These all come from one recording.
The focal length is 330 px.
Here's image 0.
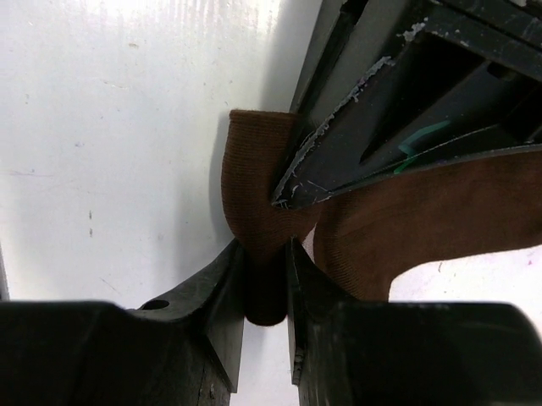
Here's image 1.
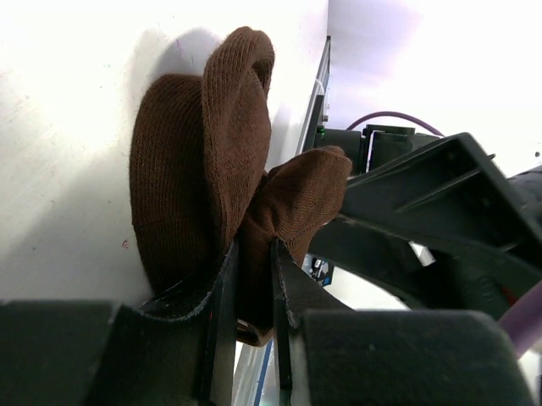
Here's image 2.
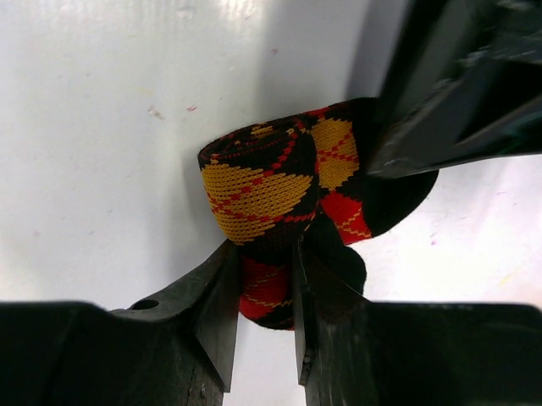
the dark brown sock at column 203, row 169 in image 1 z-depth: 4 in
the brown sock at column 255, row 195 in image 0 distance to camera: 5 in
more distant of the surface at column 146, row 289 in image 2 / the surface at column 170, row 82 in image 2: The surface at column 146, row 289 in image 2
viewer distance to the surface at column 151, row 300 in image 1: 3 in
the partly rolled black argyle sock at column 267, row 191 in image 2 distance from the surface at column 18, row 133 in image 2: 4 in
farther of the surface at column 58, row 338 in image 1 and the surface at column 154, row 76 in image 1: The surface at column 154, row 76 in image 1
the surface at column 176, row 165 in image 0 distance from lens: 5 in
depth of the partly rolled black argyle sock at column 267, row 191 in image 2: 5 in
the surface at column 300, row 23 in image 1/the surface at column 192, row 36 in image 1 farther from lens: The surface at column 300, row 23 in image 1
